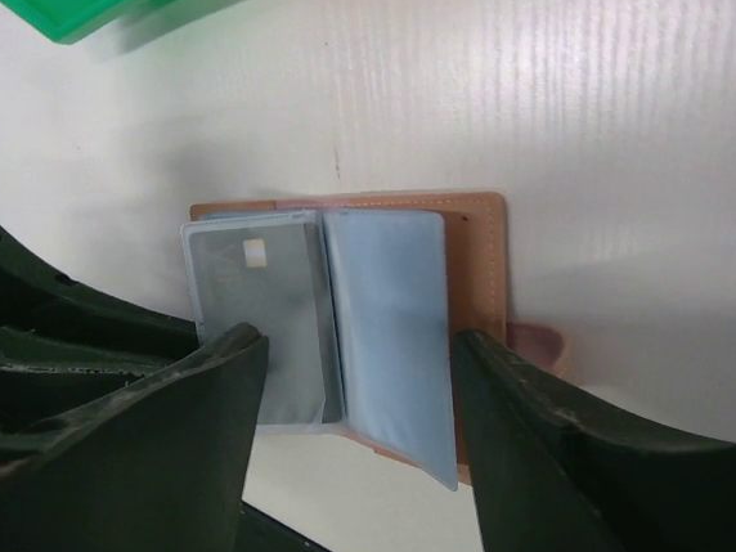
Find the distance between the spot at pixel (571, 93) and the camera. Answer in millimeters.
around 135 millimeters
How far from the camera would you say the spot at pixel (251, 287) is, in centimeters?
around 20.3 centimeters
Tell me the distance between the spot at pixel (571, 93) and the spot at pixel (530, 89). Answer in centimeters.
around 1.2 centimeters
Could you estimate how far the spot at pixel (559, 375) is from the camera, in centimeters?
around 15.5 centimeters
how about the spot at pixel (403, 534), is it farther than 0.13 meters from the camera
yes
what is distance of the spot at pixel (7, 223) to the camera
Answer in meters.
around 0.431 meters
